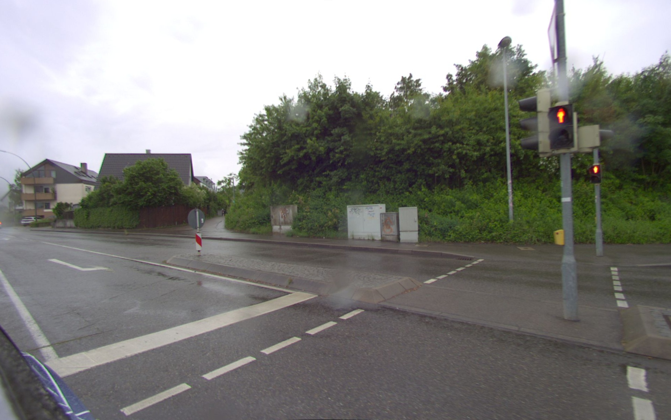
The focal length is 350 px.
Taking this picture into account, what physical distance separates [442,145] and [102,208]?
97.6 feet

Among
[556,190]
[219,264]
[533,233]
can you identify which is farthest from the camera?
[556,190]

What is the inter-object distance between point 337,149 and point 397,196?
172 inches

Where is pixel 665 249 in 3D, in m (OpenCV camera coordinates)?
(11.13, 1.31, 11.59)

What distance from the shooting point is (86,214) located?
32442 mm

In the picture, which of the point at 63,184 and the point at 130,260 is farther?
the point at 63,184

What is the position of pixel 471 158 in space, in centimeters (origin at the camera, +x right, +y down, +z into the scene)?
(668, -230, 1647)

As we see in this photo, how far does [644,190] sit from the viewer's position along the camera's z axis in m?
16.2

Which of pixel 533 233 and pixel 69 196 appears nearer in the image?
pixel 533 233

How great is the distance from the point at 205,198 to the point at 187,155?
42.7ft

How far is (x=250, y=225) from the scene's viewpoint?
69.3ft

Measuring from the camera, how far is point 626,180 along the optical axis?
17590 mm

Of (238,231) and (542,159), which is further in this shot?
(238,231)

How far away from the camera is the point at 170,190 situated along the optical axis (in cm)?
2756

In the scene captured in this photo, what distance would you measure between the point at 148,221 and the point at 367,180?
18.8 m

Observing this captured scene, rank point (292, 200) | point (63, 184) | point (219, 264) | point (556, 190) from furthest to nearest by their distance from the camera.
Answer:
point (63, 184) > point (292, 200) > point (556, 190) > point (219, 264)

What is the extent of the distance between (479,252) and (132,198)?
25867mm

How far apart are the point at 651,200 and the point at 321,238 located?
1510 cm

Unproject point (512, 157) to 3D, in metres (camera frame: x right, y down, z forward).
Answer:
(8.85, -2.41, 16.88)

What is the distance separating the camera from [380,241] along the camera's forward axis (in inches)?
603

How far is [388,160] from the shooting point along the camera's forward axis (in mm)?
18601

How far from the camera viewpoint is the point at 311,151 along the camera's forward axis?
66.0 feet

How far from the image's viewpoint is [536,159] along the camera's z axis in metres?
16.9
